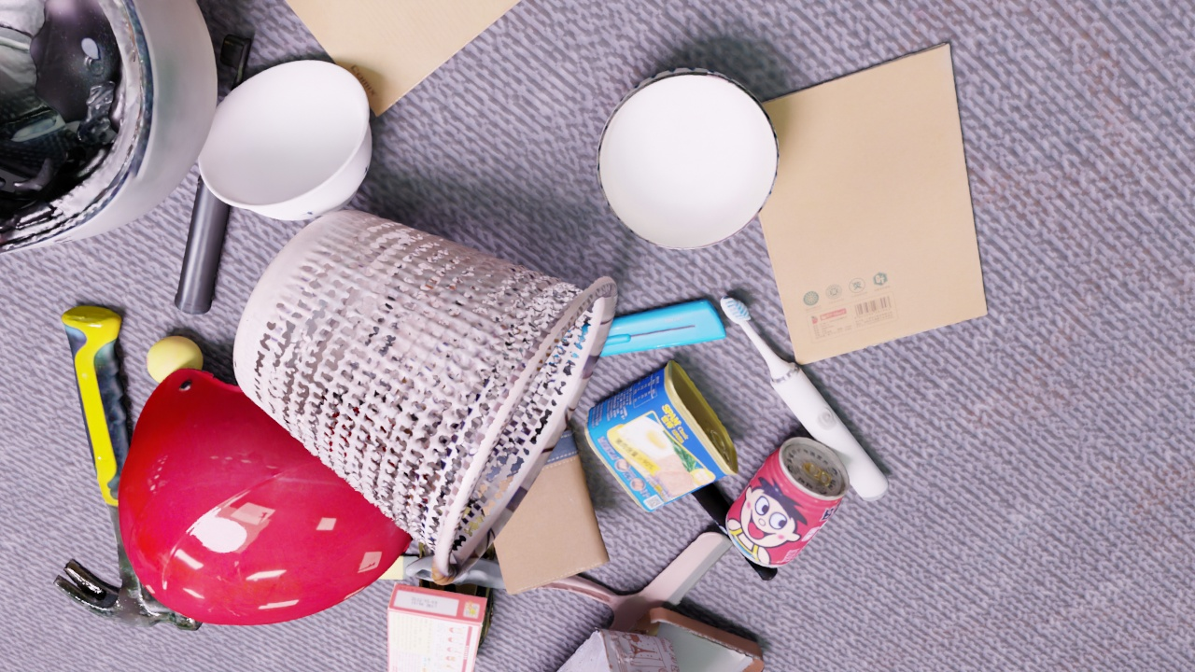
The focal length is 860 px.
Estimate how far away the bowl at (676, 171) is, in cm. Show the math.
Edge pixels: (597, 159), (778, 159)
Actual size parallel to the image plane ≈ 12.1 cm
Size in pixels = 778 − 597 = 181 px
Depth = focal length × actual size / size in pixels = 860 × 12.1 / 181 = 57.5 cm
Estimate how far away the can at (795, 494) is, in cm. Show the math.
Edge pixels: (828, 447), (745, 557)
Actual size parallel to the image plane ≈ 11.1 cm
Size in pixels = √((828 − 745)² + (557 − 447)²) = 138 px
Depth = focal length × actual size / size in pixels = 860 × 11.1 / 138 = 69.2 cm
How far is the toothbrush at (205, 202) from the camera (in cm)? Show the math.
Edge pixels: (242, 36), (191, 314)
Actual size parallel to the image plane ≈ 20.3 cm
Size in pixels = √((242 − 191)² + (314 − 36)²) = 283 px
Depth = focal length × actual size / size in pixels = 860 × 20.3 / 283 = 61.7 cm
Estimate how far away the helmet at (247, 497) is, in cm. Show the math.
Edge pixels: (153, 391), (375, 581)
Actual size parallel to the image plane ≈ 22.8 cm
Size in pixels = √((375 − 153)² + (581 − 391)²) = 292 px
Depth = focal length × actual size / size in pixels = 860 × 22.8 / 292 = 67.2 cm
